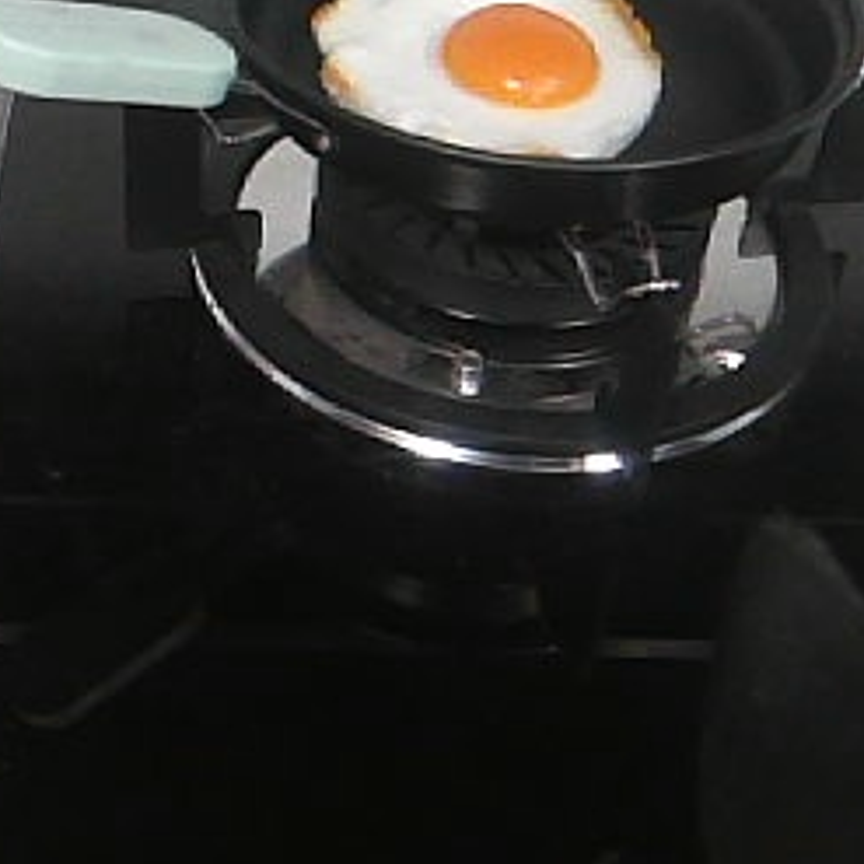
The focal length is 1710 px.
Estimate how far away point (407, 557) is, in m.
0.403
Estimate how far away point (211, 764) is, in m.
0.357
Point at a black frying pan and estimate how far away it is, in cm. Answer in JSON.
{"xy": [757, 19], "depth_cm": 46.3}
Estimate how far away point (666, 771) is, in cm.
36.1
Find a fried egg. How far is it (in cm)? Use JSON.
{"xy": [494, 57], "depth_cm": 42.9}
